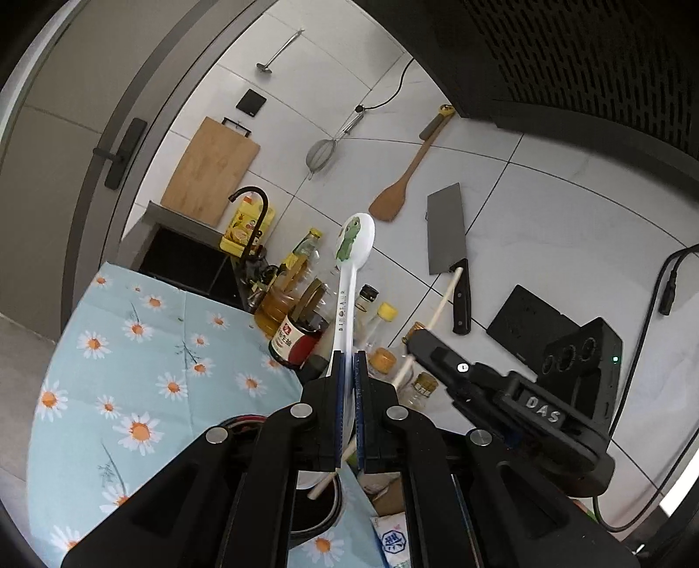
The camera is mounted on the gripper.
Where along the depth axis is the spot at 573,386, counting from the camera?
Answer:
132 mm
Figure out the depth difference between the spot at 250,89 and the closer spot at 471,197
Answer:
274 mm
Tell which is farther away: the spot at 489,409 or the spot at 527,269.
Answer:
The spot at 527,269
